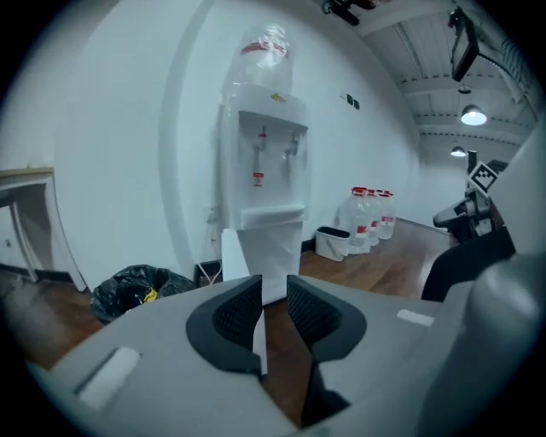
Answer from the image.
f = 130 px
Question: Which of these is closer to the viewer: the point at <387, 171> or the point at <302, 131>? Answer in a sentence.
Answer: The point at <302, 131> is nearer.

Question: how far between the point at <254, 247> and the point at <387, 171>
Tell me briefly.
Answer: About 184.6 centimetres apart.

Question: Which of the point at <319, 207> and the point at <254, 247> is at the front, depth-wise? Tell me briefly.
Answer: The point at <254, 247>, it seems.

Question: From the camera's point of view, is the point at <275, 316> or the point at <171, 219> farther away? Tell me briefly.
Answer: Probably the point at <275, 316>.

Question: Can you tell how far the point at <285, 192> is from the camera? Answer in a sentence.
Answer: It's roughly 44.0 centimetres from the lens.

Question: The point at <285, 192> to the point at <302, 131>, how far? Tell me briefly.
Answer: About 22.2 centimetres.

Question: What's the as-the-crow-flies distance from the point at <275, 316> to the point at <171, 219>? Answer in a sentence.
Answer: I get 56.8 centimetres.

